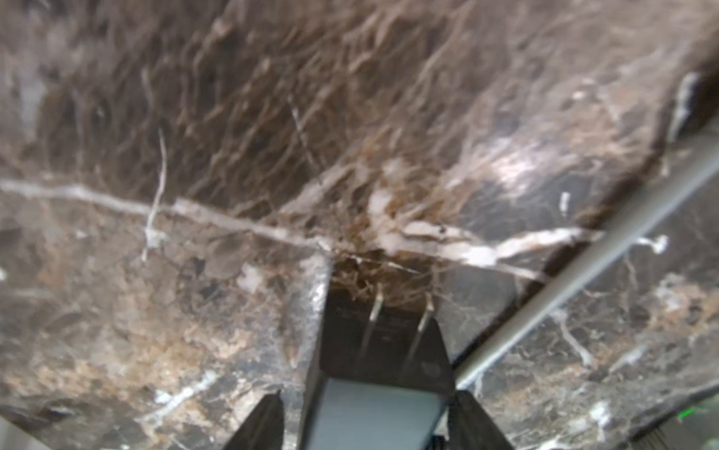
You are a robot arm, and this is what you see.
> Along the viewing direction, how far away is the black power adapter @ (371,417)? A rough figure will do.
In camera coordinates, the black power adapter @ (371,417) has a depth of 8 cm.
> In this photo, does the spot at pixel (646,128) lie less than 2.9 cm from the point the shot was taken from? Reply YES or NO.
NO
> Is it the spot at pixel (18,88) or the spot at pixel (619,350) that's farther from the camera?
Comparing how far the spot at pixel (18,88) and the spot at pixel (619,350) are from the camera, the farther is the spot at pixel (619,350).
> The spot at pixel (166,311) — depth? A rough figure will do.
The camera depth at the spot at pixel (166,311) is 10 cm.
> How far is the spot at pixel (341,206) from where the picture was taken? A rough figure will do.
From the look of it, the spot at pixel (341,206) is 8 cm from the camera.
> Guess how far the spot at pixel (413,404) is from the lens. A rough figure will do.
From the lens, the spot at pixel (413,404) is about 8 cm away.
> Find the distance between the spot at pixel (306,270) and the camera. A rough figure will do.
The distance between the camera and the spot at pixel (306,270) comes out to 9 cm.
